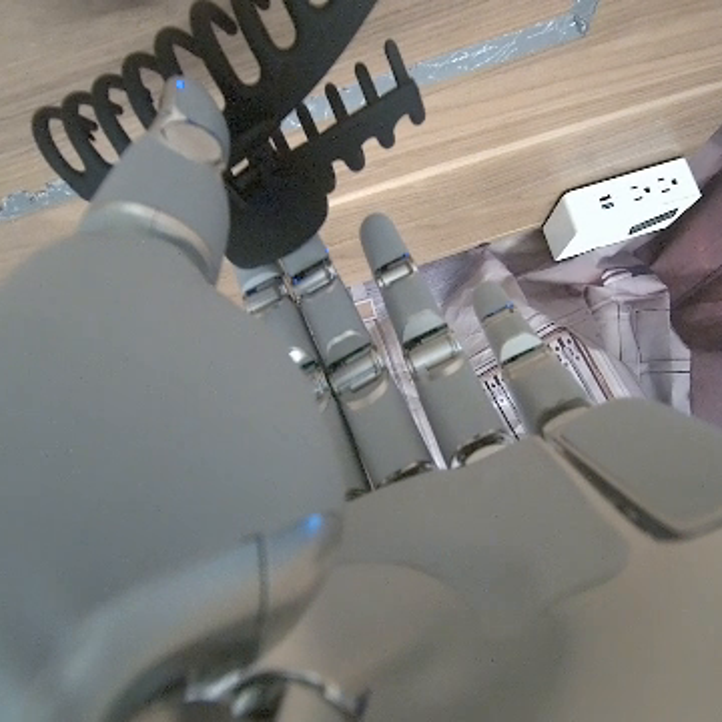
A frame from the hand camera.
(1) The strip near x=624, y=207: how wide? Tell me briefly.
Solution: Approximately 6.8 cm.
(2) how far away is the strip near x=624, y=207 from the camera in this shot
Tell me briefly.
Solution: About 47.2 cm.
